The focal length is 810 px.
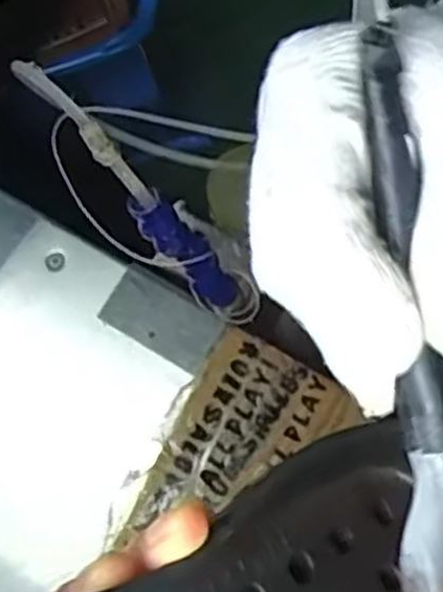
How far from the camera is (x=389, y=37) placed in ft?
0.703

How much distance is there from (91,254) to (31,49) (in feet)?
1.251

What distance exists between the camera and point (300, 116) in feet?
0.724

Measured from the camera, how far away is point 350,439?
248mm

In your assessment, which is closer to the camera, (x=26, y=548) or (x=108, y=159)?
(x=108, y=159)

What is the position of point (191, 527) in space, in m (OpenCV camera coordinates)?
(-0.007, 0.056, 0.209)

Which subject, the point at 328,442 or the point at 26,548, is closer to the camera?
the point at 328,442

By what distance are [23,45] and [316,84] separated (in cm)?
73.0

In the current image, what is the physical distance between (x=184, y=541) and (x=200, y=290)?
0.359 m

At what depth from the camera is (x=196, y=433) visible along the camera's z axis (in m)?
0.597

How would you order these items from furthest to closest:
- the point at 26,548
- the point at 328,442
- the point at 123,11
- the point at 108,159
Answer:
1. the point at 123,11
2. the point at 26,548
3. the point at 108,159
4. the point at 328,442

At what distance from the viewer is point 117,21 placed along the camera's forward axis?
959 mm

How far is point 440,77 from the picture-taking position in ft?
0.709

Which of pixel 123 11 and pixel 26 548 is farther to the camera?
pixel 123 11

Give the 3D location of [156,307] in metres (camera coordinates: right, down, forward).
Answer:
(-0.046, 0.007, 0.604)

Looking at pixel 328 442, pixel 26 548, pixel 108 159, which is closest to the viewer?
pixel 328 442

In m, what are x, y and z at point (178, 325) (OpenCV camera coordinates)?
(-0.030, 0.020, 0.605)

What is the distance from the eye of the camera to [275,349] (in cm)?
60.5

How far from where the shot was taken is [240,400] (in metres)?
0.597

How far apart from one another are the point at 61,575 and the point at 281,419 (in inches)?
7.09

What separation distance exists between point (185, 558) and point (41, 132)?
0.806 m

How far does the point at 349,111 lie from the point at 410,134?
18 millimetres

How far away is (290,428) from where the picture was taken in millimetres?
590
